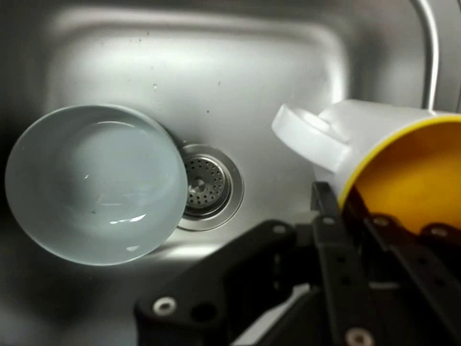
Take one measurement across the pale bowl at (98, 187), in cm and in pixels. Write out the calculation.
True span ≈ 18.4 cm
Edge pixels: (5, 185), (188, 185)
Span in pixels = 188 - 5 = 183 px
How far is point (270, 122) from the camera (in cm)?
44.0
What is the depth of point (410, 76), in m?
0.356
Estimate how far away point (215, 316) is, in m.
0.087
